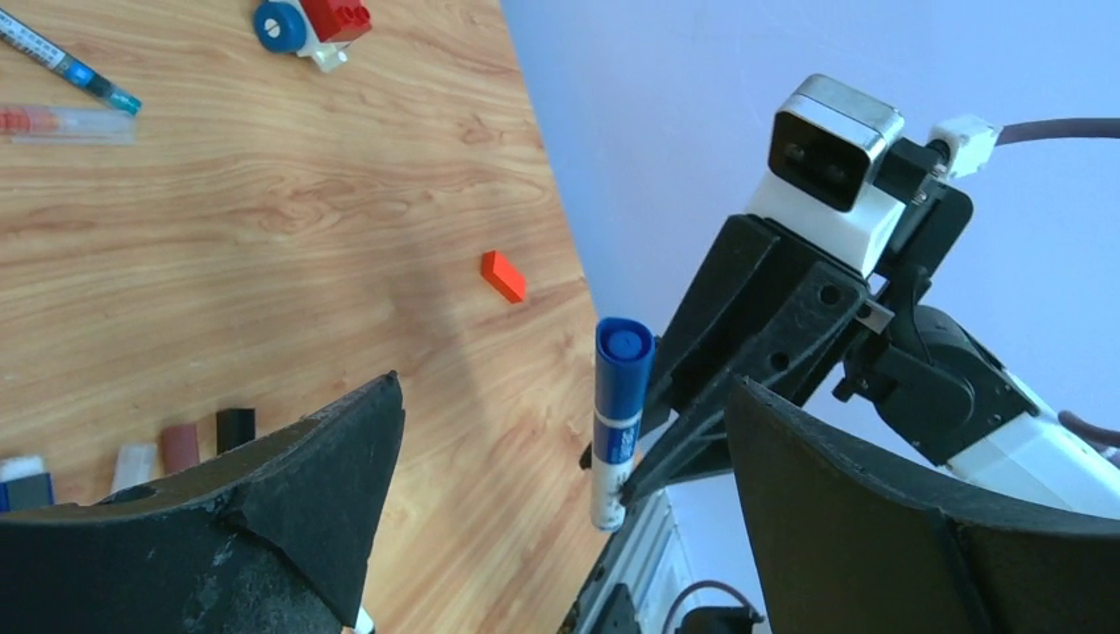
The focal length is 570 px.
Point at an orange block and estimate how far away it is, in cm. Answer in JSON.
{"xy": [503, 276], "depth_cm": 50.2}
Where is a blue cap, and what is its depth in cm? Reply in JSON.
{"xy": [624, 337], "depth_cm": 15.1}
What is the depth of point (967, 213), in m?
0.279
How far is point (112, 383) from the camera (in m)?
0.229
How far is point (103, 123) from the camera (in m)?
0.241
